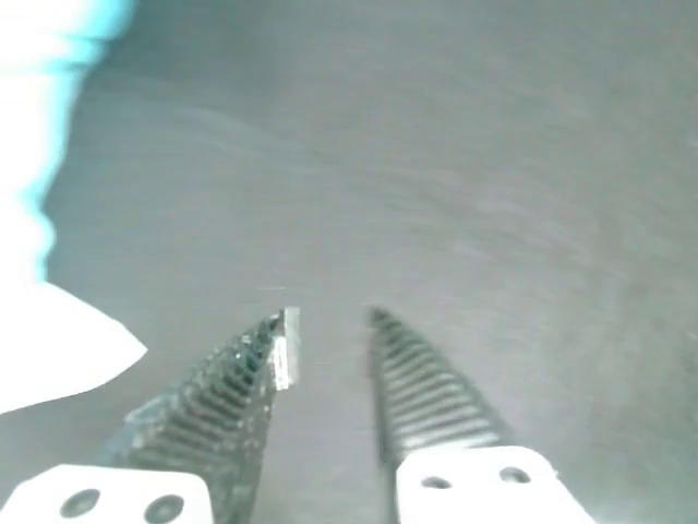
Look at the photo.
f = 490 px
The camera is separated from the point at x=494, y=366 by 23.1 centimetres.
Going straight from the point at x=130, y=124 to the point at x=256, y=241 covers 7.2 centimetres.
The distance from the camera to the point at x=183, y=295 is 22.3 centimetres.
The estimated depth of the point at x=146, y=122 from the camera is 21.0 centimetres.
The point at x=130, y=124 is at a depth of 21.0 centimetres.
In this image, the depth of the point at x=425, y=472 is roughly 7.7 centimetres.
